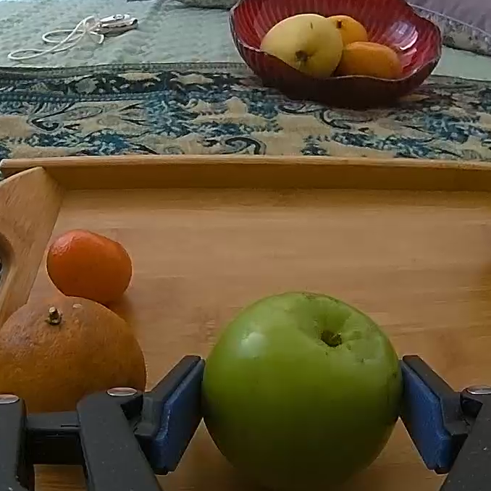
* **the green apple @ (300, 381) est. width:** 5 cm.
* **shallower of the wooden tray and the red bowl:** The wooden tray.
